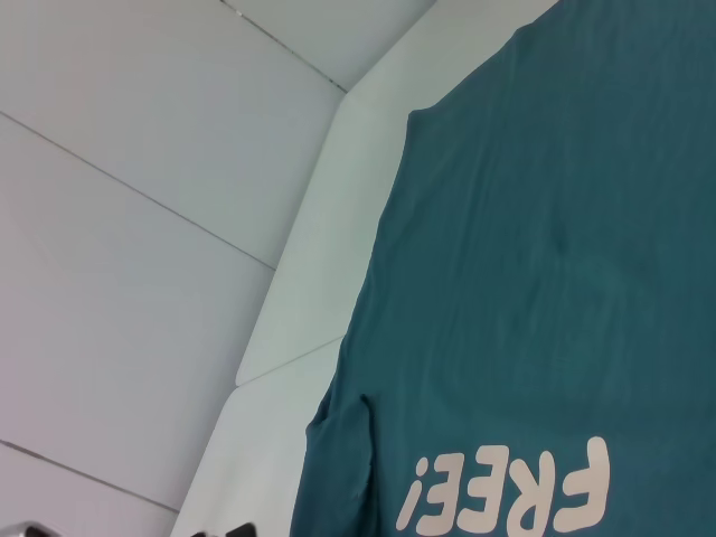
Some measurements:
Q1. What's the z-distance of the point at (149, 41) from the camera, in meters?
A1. 1.051 m

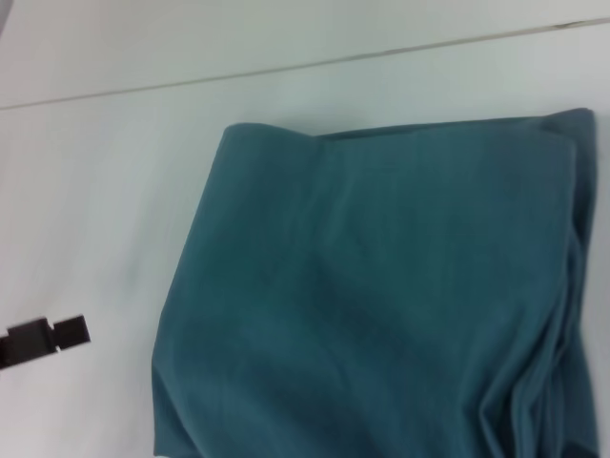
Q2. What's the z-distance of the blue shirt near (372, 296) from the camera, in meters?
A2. 0.319 m

